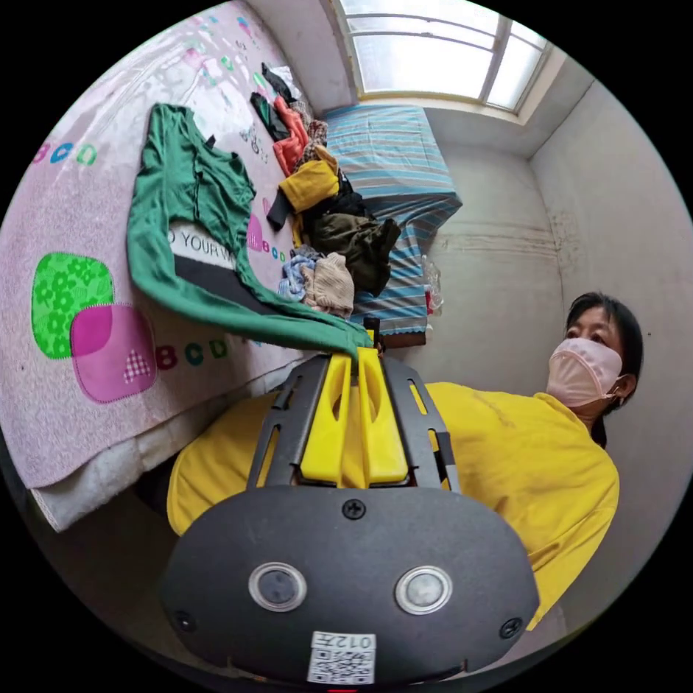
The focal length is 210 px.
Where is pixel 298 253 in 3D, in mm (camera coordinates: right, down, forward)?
(-184, -358, 742)

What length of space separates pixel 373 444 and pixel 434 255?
1986 millimetres

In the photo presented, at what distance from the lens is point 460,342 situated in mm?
1736

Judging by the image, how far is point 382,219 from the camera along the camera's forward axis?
1185 millimetres

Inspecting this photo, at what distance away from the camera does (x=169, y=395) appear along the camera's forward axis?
219 millimetres

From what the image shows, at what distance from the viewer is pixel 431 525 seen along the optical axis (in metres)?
0.040

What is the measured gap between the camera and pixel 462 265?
1.646 metres

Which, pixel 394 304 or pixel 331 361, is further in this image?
pixel 394 304

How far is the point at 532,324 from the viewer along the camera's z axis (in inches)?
61.29

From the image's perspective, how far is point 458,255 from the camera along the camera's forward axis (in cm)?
164.1

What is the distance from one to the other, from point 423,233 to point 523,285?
1.241 m

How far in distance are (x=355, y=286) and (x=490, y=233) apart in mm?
1585

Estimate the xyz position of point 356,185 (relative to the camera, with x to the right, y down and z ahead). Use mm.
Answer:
(64, -1031, 1094)

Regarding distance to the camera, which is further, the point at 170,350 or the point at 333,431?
the point at 170,350

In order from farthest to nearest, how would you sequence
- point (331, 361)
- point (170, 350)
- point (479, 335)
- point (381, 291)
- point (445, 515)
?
1. point (479, 335)
2. point (381, 291)
3. point (170, 350)
4. point (331, 361)
5. point (445, 515)

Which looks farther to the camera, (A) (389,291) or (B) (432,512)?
(A) (389,291)

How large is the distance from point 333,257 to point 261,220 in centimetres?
38.1

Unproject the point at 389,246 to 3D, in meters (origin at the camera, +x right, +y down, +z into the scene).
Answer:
(0.217, -0.513, 0.979)

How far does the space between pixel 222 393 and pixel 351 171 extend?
1.452 meters

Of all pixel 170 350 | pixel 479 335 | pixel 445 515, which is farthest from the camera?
pixel 479 335

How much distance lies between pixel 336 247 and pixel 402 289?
0.532 metres

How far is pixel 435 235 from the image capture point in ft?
5.371

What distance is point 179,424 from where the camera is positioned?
9.07 inches
